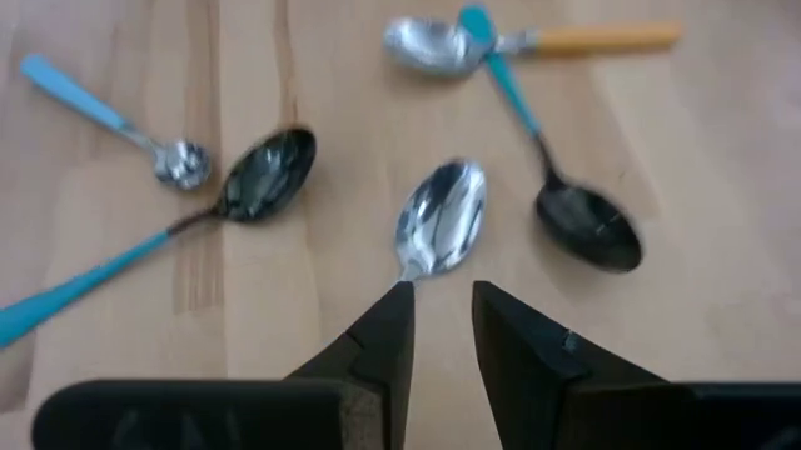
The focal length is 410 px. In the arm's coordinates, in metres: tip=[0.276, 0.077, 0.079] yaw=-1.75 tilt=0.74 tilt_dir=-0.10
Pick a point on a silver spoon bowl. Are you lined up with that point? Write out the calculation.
Silver spoon bowl: at (441, 228)
Where the gripper would land if lowered vertically: (439, 336)
Error right in the image ≈ 0.002 m
Error up in the image ≈ 0.050 m
Image right, in the arm's axes = (cos(yaw), sin(yaw)) = (cos(-1.75), sin(-1.75)) = (-0.178, -0.984)
Image up, in the arm's axes = (-sin(yaw), cos(yaw)) = (0.984, -0.178)
Move = error right * image right + error up * image up = 0.002 * (-0.178, -0.984) + 0.050 * (0.984, -0.178) = (0.049, -0.011) m
Target = tip + move = (0.276, 0.077) + (0.049, -0.011) = (0.325, 0.066) m
Distance to move = sqrt(0.049^2 + (-0.011)^2) = 0.050 m
Lined up (within 0.02 m)? 0.050 >= 0.02, so no
